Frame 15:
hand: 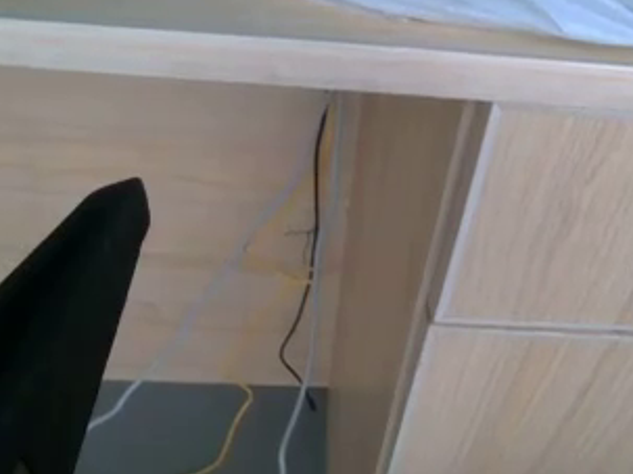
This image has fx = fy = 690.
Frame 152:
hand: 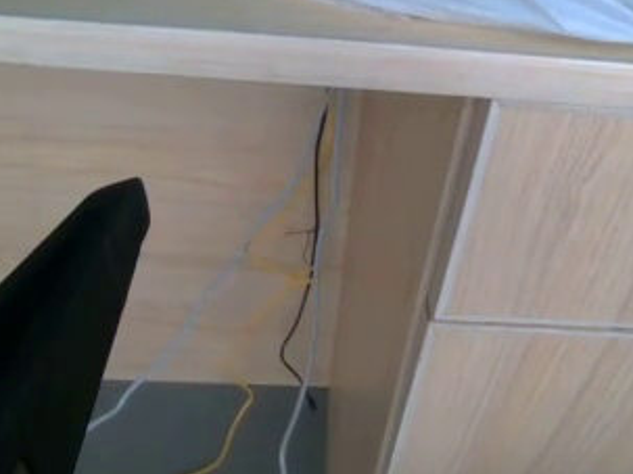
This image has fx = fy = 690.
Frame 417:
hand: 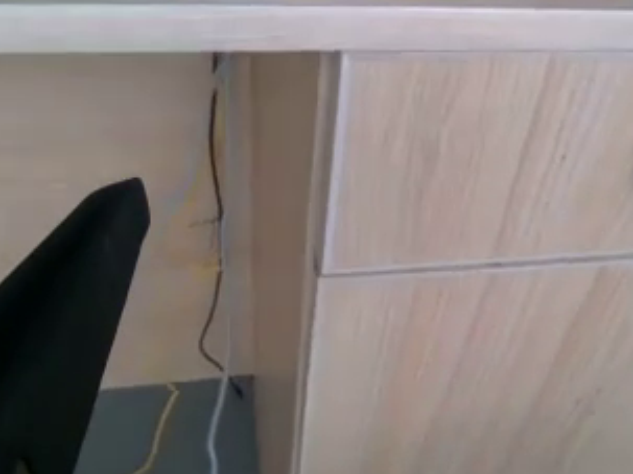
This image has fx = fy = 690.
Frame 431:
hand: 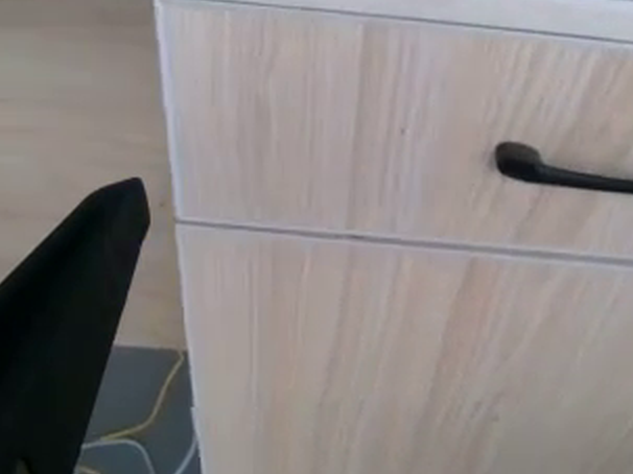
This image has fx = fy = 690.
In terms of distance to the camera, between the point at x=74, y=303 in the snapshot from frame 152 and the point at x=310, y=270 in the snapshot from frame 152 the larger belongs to the point at x=310, y=270 in the snapshot from frame 152.
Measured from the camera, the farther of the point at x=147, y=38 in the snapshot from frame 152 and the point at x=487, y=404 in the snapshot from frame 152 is the point at x=487, y=404 in the snapshot from frame 152.
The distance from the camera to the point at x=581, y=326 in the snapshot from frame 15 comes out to 33.2 centimetres.
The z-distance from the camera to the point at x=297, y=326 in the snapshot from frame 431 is 42.3 centimetres.
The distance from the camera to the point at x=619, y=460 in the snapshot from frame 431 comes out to 50.4 centimetres.
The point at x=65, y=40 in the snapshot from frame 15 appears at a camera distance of 23.6 centimetres.
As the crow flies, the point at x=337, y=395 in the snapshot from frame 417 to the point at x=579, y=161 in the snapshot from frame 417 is 22.0 centimetres.
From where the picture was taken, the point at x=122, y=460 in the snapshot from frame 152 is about 112.6 centimetres away.
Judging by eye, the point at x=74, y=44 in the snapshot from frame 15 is 23.6 centimetres from the camera.
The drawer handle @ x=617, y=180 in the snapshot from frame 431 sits 30.5 centimetres from the camera.
